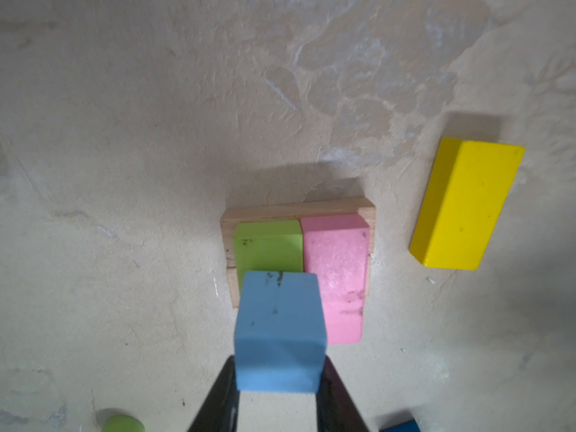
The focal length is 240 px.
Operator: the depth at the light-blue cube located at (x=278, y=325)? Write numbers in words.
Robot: eight centimetres
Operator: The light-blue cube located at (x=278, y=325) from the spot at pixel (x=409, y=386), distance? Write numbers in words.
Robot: sixteen centimetres
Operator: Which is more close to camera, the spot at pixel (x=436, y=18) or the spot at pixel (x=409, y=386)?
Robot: the spot at pixel (x=436, y=18)
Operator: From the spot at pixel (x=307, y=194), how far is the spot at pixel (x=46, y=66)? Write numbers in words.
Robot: thirteen centimetres
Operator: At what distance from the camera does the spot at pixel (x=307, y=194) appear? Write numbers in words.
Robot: thirteen centimetres
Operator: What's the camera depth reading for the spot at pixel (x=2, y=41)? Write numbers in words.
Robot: ten centimetres
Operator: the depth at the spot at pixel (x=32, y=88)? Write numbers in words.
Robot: ten centimetres
